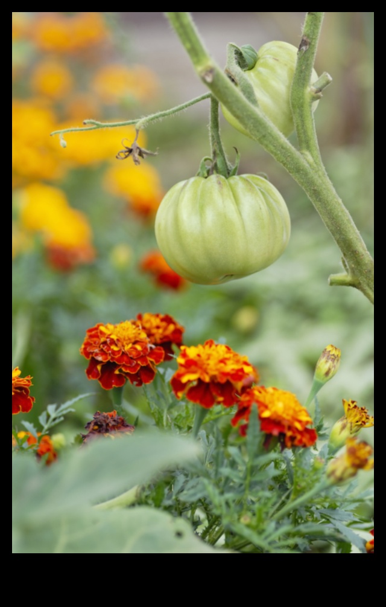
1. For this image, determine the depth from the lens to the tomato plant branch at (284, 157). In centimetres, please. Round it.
58 cm
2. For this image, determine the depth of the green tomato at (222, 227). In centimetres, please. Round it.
59 cm
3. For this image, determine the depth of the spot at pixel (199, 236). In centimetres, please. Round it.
59 cm
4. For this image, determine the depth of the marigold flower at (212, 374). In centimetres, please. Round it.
55 cm
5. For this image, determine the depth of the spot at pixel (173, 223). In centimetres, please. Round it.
60 cm
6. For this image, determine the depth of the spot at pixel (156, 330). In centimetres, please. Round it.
66 cm
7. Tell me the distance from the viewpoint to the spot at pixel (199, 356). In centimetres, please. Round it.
57 cm
